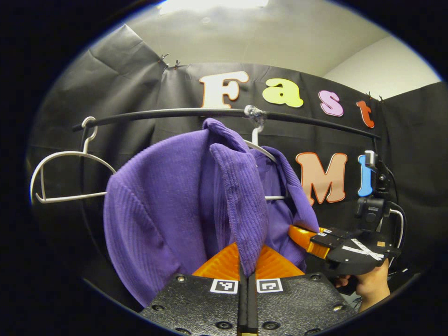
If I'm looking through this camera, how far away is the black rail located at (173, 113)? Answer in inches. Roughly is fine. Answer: 9 in.
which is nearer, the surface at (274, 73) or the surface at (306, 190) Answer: The surface at (306, 190).
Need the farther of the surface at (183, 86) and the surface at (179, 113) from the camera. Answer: The surface at (183, 86).
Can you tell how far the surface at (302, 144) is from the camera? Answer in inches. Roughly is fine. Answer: 23 in.
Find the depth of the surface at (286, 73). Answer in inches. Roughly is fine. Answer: 26 in.
